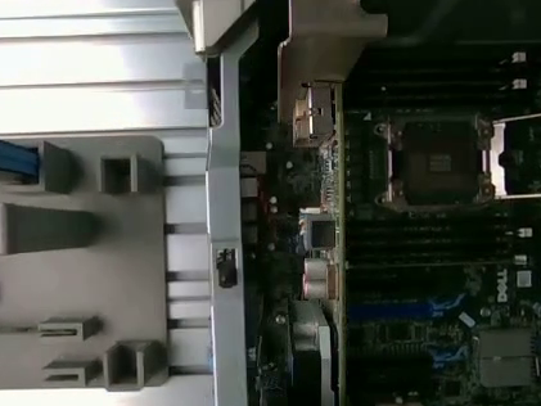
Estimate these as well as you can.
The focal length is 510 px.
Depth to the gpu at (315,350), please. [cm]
About 13.9 cm from the camera.

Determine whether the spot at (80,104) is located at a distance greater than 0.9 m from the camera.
No

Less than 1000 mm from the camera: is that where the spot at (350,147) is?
Yes

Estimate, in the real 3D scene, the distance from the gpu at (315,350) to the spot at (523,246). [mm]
Around 321 mm.

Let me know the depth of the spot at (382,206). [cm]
Depth: 40.1 cm.

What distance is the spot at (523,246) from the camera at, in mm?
About 397 mm.

